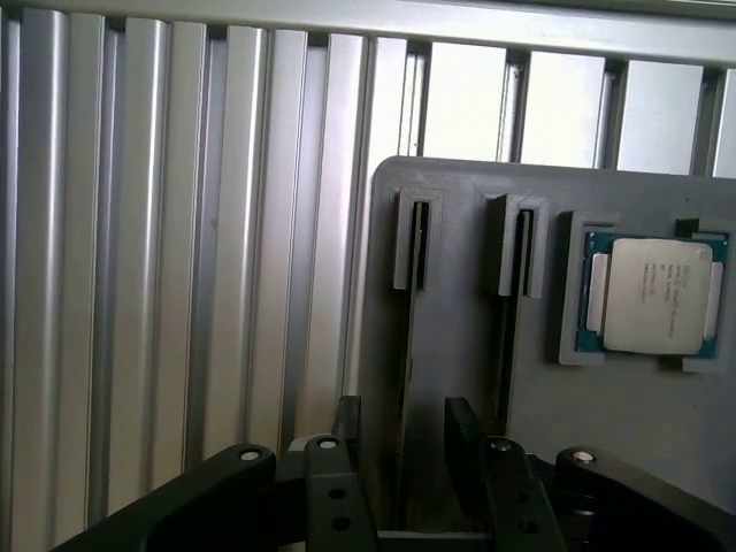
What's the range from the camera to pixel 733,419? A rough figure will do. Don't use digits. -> Eighteen centimetres.
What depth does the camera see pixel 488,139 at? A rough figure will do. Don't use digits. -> Eighteen centimetres.
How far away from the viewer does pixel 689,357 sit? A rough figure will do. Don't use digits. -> Seventeen centimetres.
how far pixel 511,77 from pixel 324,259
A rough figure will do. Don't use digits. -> Eleven centimetres.
